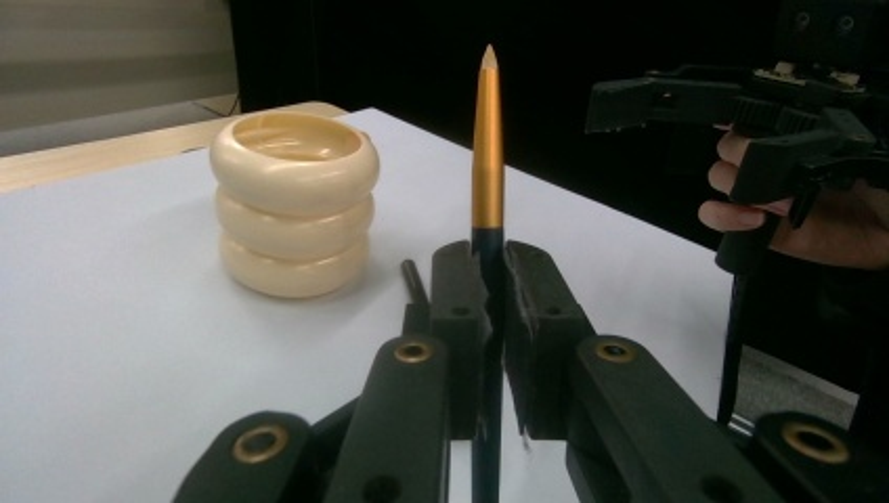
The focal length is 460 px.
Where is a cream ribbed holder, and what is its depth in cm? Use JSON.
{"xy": [307, 233], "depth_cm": 27.0}
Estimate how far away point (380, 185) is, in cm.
45.8
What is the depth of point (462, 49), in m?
1.009
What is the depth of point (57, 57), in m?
1.228
